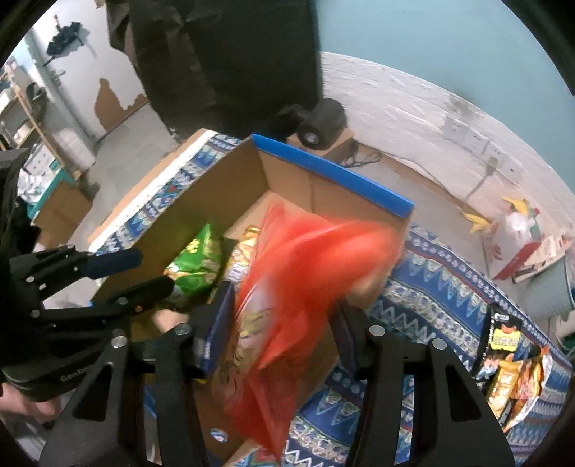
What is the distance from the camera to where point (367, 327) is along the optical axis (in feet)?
0.249

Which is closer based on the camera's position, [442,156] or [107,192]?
[442,156]

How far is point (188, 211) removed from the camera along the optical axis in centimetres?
25.7

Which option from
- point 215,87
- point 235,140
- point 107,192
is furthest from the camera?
point 107,192

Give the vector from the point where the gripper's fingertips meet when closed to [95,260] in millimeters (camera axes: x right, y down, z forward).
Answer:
(-145, -15, 0)

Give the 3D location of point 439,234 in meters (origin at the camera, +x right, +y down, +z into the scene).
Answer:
(0.582, 0.007, 0.647)

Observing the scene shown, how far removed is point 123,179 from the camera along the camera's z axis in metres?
1.122

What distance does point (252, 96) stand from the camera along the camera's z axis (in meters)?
0.578

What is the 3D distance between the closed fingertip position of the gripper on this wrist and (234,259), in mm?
157

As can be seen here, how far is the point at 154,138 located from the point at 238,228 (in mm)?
1402

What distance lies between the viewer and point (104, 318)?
8.7 cm

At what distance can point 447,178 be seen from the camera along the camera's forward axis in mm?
654

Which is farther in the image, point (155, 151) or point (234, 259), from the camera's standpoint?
point (155, 151)

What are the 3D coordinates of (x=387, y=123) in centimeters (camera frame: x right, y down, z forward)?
(41.1, -41.5, 69.3)

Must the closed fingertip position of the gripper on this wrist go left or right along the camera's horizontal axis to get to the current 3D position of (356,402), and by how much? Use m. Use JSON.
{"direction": "right", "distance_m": 0.085}

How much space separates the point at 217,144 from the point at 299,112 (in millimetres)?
426

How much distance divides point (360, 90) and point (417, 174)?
404mm

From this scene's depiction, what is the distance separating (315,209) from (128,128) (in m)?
2.096

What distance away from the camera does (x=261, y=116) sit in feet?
2.154

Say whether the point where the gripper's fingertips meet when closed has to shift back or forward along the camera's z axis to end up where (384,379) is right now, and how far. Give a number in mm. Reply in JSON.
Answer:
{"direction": "back", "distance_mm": 81}

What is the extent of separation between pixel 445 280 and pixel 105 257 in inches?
14.69

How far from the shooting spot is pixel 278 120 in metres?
0.721

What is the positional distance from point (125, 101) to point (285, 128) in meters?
2.046

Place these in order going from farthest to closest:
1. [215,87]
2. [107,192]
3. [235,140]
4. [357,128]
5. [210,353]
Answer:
1. [107,192]
2. [357,128]
3. [215,87]
4. [235,140]
5. [210,353]

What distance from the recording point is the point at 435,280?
0.751 feet

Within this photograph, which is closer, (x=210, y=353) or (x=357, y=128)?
(x=210, y=353)

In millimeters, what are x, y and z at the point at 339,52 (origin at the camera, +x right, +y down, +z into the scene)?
(219, -645, 577)
